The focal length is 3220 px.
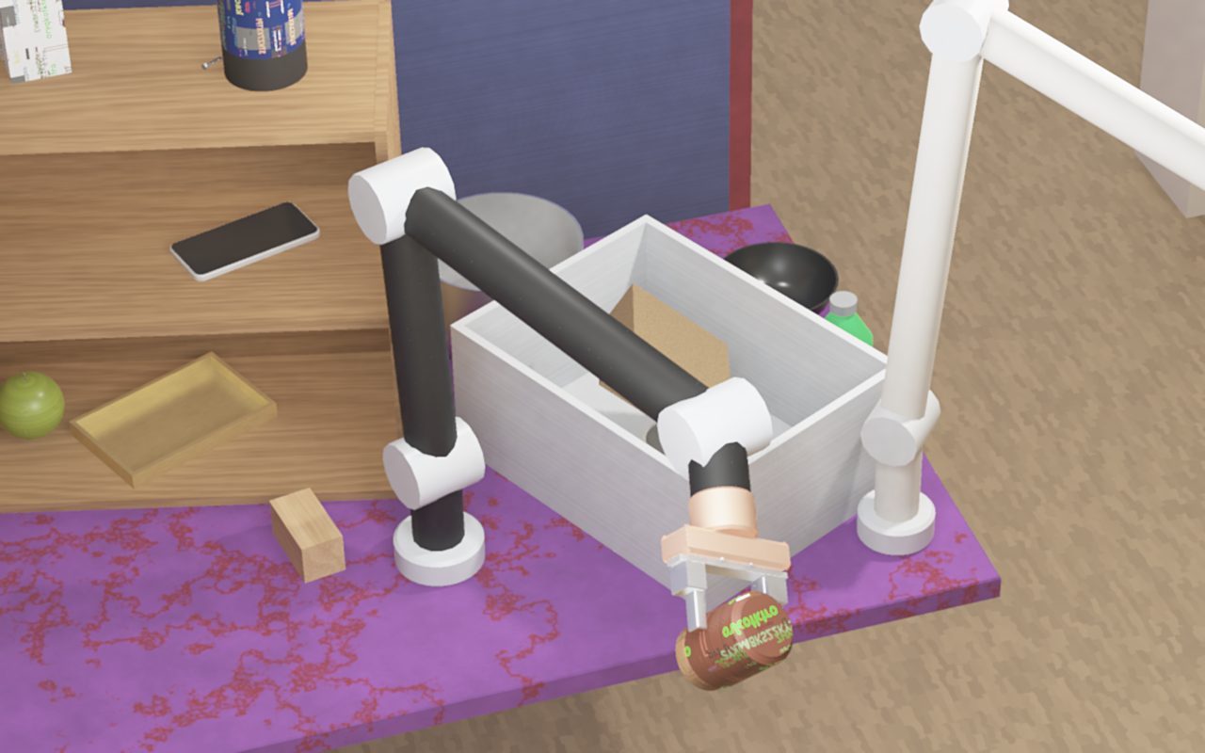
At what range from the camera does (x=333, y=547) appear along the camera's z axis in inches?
136.29

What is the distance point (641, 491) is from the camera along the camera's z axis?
340.8 centimetres

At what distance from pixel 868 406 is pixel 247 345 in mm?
765

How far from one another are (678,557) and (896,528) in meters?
0.568

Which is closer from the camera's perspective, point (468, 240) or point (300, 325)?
point (468, 240)

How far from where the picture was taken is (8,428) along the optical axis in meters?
3.626

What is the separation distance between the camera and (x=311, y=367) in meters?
3.751

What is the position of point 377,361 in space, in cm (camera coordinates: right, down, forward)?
(-26.2, -1.7, 375.7)

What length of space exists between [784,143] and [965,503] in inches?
39.12

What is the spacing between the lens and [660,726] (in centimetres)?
444.1

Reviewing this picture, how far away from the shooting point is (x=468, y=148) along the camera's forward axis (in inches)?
159.86

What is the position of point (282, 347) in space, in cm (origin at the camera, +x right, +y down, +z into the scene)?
(-37.4, -3.4, 376.3)

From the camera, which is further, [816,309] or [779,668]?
[779,668]

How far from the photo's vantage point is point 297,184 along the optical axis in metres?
3.621

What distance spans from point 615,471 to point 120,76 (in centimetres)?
66.6

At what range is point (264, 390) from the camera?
371.9 cm

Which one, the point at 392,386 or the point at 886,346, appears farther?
the point at 886,346
